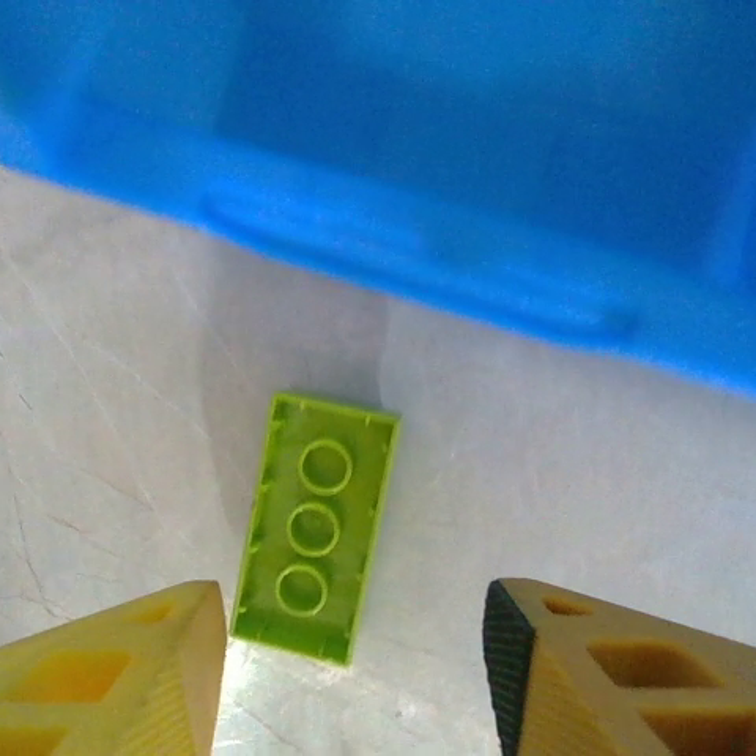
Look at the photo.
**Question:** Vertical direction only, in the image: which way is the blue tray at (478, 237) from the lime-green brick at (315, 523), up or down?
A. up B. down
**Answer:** A

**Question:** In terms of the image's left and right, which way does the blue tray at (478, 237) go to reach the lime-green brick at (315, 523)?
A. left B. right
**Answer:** A

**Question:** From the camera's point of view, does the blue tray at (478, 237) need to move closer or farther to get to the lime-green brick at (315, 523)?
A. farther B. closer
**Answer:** A

